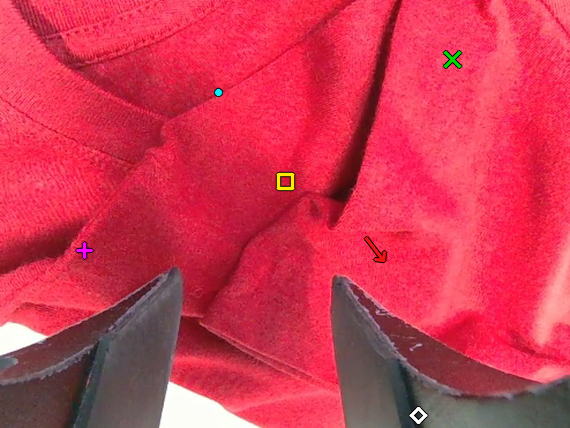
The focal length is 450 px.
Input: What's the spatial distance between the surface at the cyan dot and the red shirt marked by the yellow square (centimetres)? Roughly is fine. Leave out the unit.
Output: 4
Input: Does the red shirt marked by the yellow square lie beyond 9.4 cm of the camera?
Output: Yes
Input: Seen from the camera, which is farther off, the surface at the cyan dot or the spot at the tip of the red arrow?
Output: spot at the tip of the red arrow
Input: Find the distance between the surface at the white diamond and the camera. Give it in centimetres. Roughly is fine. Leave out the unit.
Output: 6
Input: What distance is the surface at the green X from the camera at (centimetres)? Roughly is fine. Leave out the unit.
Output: 15
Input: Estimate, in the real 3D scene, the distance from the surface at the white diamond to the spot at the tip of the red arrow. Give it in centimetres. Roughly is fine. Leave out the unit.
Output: 11
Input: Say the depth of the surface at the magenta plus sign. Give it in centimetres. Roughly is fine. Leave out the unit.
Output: 13
